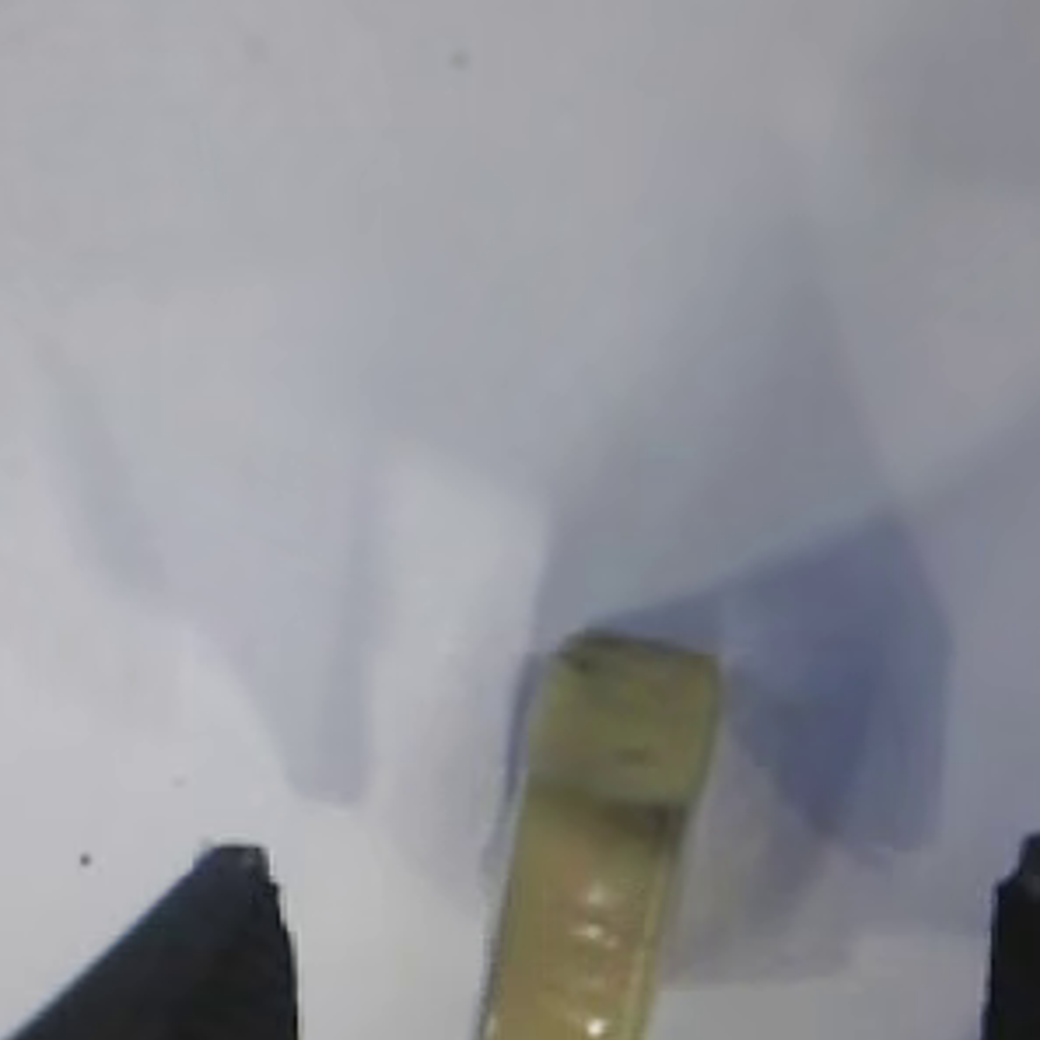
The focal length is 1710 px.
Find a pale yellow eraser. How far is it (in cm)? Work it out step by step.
Location: (593, 950)
Endpoints: (508, 885), (666, 917)
Size in pixels = √((666 − 508)² + (917 − 885)²) = 161 px
Physical size ≈ 1.1 cm
Distance = focal length × physical size ÷ size in pixels = 1710 × 1.1 ÷ 161 = 11.7 cm
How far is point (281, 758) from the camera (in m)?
0.141
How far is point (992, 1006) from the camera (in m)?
0.115
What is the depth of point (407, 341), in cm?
12.5
